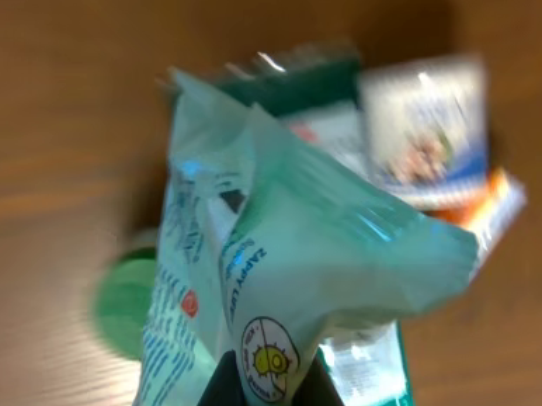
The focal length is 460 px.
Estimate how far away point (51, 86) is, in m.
0.30
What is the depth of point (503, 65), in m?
0.33
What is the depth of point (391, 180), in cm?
31.0
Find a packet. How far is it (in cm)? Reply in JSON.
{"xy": [421, 96], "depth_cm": 29.1}
